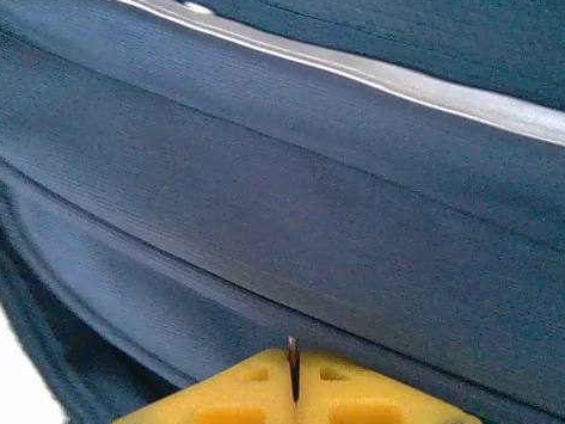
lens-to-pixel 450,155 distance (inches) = 3.3
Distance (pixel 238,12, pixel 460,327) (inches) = 3.2
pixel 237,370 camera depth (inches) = 3.2
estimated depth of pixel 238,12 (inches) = 4.1
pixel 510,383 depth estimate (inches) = 3.4
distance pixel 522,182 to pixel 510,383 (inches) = 1.5
